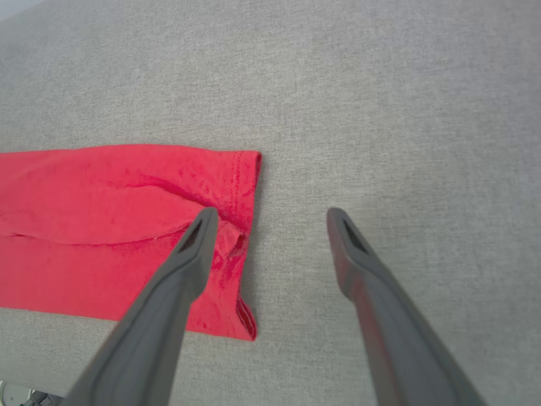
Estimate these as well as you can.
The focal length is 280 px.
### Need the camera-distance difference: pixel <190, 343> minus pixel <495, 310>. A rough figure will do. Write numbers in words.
Four centimetres

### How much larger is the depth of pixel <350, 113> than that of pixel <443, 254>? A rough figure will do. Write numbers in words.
Three centimetres

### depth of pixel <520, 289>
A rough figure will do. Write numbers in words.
Seventeen centimetres

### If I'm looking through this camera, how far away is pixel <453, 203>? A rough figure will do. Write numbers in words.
Eighteen centimetres

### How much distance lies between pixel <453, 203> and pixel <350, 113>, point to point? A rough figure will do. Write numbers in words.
Ten centimetres

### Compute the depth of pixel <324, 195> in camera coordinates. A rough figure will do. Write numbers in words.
Twenty centimetres

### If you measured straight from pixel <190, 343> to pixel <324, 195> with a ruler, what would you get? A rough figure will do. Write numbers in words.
Fifteen centimetres

